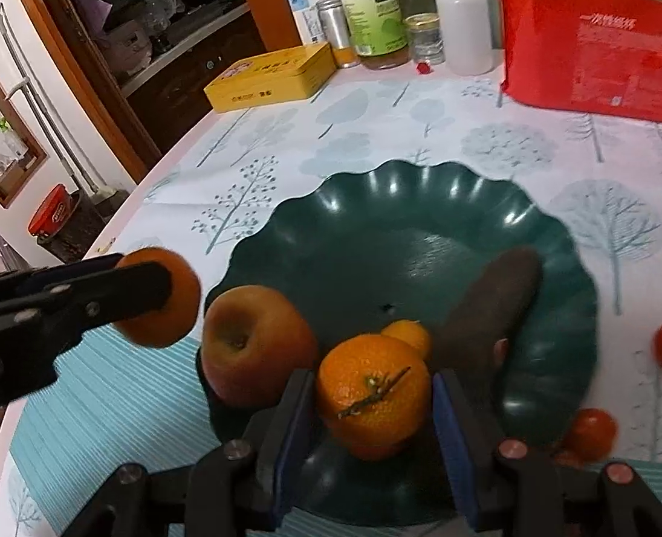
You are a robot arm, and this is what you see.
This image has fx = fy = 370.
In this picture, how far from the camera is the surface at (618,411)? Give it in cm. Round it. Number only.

14

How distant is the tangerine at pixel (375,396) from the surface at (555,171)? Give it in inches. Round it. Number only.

10

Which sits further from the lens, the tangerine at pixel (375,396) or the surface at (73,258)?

surface at (73,258)

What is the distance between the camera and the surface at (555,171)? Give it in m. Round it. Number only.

0.26

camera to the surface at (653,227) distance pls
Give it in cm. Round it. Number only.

20

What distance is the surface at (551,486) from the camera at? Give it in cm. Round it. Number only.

6

